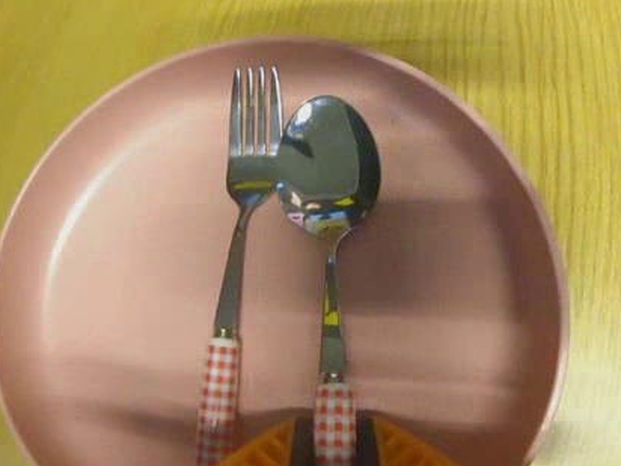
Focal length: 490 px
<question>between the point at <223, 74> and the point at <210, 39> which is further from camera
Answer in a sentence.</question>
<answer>The point at <210, 39> is the more distant one.</answer>
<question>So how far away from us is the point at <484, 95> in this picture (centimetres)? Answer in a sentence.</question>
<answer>Its depth is about 17.1 cm.</answer>
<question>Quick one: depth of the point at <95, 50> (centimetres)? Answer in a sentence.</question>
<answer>The depth is 23.3 cm.</answer>
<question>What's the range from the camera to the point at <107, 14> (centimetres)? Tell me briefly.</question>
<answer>Maybe 24.0 cm.</answer>
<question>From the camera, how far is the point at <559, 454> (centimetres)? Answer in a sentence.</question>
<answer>The camera is 13.3 cm from the point at <559, 454>.</answer>
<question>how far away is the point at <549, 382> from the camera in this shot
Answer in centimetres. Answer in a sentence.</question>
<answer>Its depth is about 12.0 cm.</answer>
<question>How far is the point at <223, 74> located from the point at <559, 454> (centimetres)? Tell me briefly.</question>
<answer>~19.7 cm</answer>
